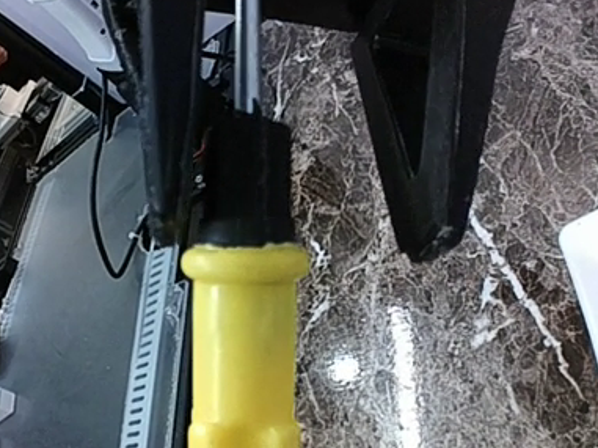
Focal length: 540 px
- the spot at pixel (347,146) camera depth: 445mm.
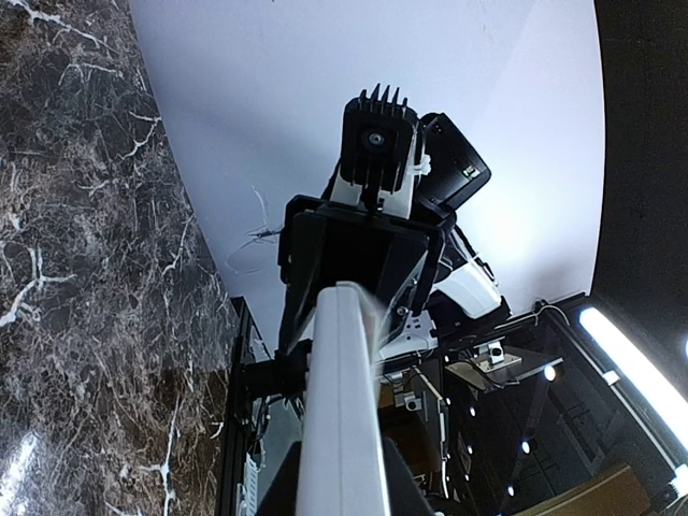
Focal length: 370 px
- the spot at pixel (148,402) camera depth: 319mm.
